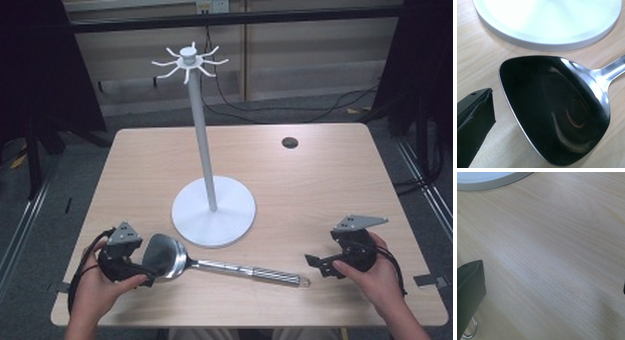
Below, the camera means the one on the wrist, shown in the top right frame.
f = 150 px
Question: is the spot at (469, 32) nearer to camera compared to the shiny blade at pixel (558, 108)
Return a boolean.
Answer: False

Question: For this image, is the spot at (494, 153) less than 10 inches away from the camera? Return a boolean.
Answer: True

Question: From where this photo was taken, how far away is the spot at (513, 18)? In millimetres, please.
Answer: The camera is 190 millimetres from the spot at (513, 18).

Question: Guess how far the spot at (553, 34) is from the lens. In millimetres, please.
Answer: The camera is 181 millimetres from the spot at (553, 34).

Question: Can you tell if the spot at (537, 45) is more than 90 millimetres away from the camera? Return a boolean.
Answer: True

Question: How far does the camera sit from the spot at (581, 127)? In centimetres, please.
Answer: The depth is 13.9 centimetres.

